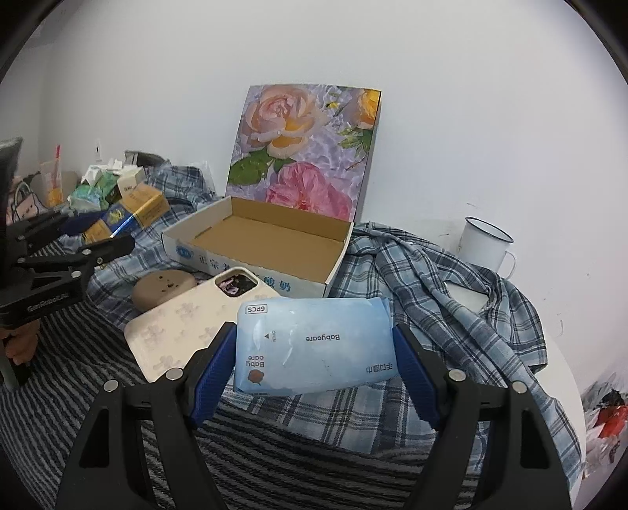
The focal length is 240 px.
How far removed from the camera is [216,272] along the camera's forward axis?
28.2cm

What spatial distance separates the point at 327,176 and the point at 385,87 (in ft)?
0.766

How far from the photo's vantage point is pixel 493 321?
0.260 metres

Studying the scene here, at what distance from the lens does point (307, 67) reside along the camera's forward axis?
397 millimetres

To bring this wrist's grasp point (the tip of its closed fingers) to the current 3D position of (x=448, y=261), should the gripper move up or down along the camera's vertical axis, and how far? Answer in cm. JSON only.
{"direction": "up", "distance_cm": 3.7}

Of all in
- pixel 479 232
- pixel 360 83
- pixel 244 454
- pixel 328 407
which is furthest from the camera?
pixel 360 83

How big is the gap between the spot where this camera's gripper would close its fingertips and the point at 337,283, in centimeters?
18.9

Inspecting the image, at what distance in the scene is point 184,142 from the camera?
0.556 meters

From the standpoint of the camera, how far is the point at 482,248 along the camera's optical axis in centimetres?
33.9

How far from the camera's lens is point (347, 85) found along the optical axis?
15.65 inches

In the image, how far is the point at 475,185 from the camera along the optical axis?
0.413 metres

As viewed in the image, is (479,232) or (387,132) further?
(387,132)

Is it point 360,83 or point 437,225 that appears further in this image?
point 437,225

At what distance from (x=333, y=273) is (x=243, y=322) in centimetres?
16.7

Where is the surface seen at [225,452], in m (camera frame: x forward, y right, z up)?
(0.111, -0.056, -0.122)

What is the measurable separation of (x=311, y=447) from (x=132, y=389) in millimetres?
117

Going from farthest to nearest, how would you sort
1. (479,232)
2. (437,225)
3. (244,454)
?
(437,225) → (479,232) → (244,454)

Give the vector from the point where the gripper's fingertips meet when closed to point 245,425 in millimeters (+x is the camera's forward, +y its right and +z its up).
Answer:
(4, -48, -76)

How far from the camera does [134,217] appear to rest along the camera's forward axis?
161 mm

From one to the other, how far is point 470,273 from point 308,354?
0.360 meters

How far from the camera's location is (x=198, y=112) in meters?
0.504

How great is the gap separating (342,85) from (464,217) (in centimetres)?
38.5

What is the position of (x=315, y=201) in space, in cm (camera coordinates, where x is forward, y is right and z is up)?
(45.6, 0.5, 11.7)

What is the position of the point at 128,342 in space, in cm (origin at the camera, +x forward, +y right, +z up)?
(14.7, -15.3, -6.6)

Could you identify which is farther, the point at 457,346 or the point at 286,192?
the point at 286,192

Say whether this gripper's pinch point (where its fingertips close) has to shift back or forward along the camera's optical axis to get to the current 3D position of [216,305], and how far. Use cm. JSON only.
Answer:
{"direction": "forward", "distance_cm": 7.4}
